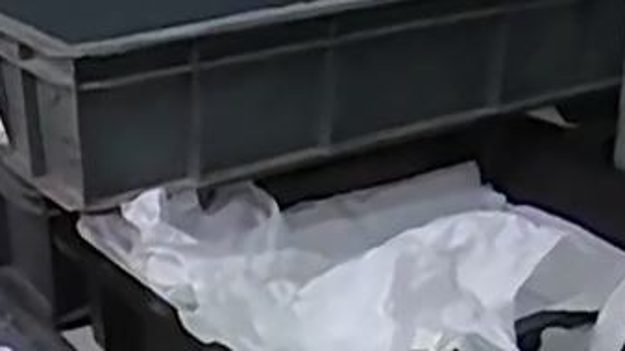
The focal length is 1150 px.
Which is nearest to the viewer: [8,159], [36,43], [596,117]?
[36,43]

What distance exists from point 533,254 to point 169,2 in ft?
1.689

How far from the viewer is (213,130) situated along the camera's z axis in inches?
32.35

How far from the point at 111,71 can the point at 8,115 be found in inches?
6.07

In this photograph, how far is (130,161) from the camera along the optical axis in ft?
2.613

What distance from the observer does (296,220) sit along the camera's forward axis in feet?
3.186

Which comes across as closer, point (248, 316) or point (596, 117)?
point (248, 316)

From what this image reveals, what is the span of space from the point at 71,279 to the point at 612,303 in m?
0.388

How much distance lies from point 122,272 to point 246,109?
5.78 inches

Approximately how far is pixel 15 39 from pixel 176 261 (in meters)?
0.192

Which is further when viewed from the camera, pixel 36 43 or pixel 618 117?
pixel 618 117

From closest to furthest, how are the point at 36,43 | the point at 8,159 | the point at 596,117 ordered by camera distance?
1. the point at 36,43
2. the point at 8,159
3. the point at 596,117

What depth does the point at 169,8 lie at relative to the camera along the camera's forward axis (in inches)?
44.13

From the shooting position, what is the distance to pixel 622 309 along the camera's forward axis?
2.382ft

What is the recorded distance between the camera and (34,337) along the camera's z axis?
633mm

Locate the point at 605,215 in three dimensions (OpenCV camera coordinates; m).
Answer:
(0.244, 0.033, 0.987)

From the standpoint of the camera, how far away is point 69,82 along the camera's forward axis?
752mm

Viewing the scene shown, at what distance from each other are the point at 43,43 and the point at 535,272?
361 mm

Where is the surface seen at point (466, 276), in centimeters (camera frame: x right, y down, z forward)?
(10.1, 6.6, 76.9)

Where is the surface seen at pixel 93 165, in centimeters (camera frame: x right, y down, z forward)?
(-15.0, -0.7, 77.9)

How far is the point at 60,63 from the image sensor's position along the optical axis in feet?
2.479

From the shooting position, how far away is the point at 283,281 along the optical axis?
81.9 cm

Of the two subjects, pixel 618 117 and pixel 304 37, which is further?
pixel 618 117
